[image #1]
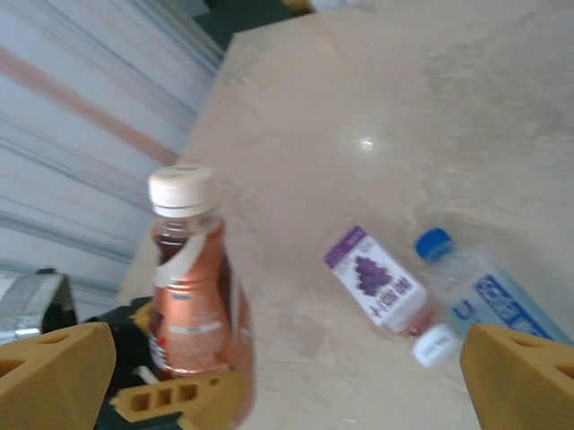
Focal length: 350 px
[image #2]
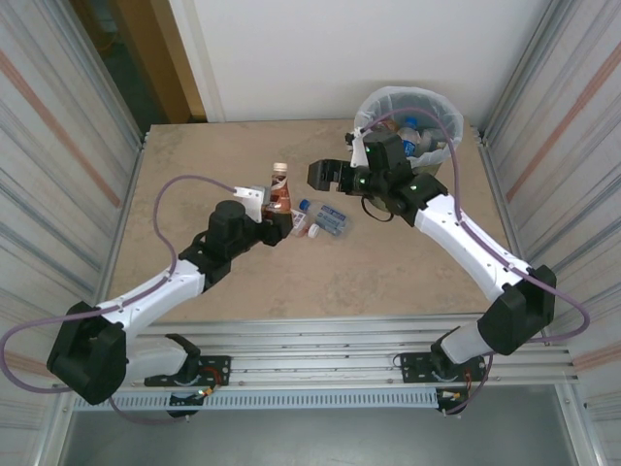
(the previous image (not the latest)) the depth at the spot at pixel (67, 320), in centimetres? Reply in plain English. 19.3 cm from the camera.
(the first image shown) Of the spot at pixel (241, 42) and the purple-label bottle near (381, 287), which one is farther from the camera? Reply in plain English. The spot at pixel (241, 42) is the more distant one.
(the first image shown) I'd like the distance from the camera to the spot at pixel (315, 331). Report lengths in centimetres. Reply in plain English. 39.8 cm.
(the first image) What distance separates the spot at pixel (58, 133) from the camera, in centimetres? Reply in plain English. That's 60.3 cm.
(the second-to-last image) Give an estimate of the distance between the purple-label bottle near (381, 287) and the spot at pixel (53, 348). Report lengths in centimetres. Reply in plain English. The distance is about 29.4 cm.
